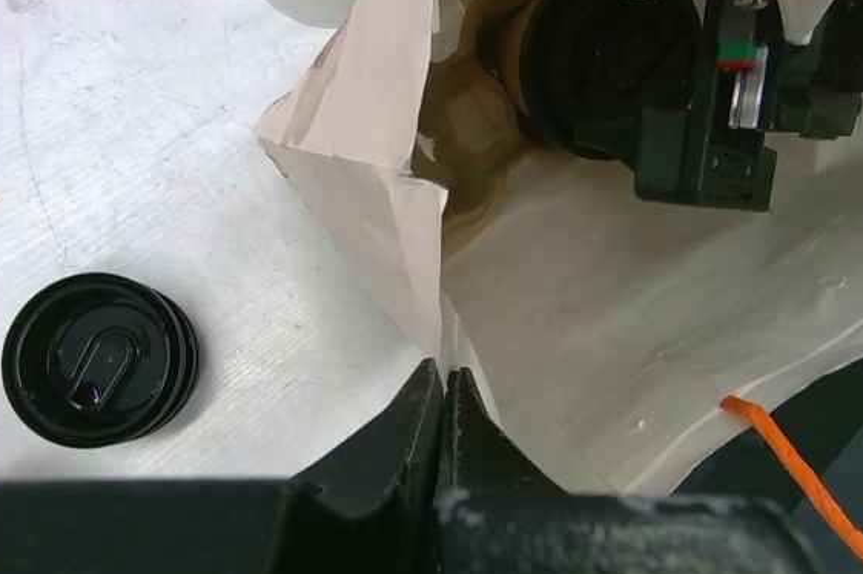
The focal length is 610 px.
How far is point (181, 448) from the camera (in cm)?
35.2
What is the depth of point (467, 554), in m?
0.031
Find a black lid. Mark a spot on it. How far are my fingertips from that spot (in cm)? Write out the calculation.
Where the fingertips would meet: at (446, 377), depth ≈ 14.9 cm
Black lid: at (99, 355), depth ≈ 32.1 cm
Forward = object depth − fingertip depth = 32.1 − 14.9 = 17.2 cm
Right of the fingertips ≈ -19.2 cm
Down from the fingertips ≈ 0.8 cm
Distance = √(forward² + right² + down²) = √(17.2² + (-19.2)² + 0.8²) = 25.8 cm
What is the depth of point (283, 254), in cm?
38.4
